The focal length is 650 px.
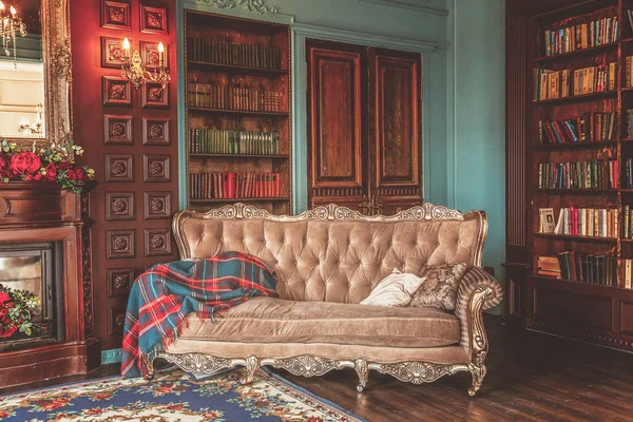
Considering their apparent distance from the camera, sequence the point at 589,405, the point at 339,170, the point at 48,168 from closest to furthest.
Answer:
the point at 589,405 → the point at 48,168 → the point at 339,170

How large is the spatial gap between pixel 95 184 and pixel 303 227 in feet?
4.77

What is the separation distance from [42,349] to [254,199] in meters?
2.05

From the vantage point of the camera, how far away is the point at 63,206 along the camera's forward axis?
429cm

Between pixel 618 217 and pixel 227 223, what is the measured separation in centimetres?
289

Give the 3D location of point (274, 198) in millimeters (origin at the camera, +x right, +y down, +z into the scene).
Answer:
(-358, -104, 5625)

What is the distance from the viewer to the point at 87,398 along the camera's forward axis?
3.74m

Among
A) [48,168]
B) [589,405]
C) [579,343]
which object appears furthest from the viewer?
[579,343]

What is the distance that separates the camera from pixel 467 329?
375 centimetres

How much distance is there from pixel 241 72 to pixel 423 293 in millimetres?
2664

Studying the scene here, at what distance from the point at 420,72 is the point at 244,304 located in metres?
3.41

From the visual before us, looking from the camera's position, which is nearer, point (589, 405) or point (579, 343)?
point (589, 405)

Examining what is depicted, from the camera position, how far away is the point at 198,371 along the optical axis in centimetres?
402

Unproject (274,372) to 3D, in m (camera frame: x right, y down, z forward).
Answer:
(-0.27, 1.05, 4.26)

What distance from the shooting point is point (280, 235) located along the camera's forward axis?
15.3 ft

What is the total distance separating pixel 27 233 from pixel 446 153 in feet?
13.5

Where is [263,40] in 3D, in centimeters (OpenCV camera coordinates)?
(-47, -152, 583)

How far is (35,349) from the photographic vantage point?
4199 mm

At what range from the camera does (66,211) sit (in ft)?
14.1

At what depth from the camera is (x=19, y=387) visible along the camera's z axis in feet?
13.3

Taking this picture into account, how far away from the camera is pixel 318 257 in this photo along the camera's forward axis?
4.61m

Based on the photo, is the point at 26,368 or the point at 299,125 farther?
the point at 299,125
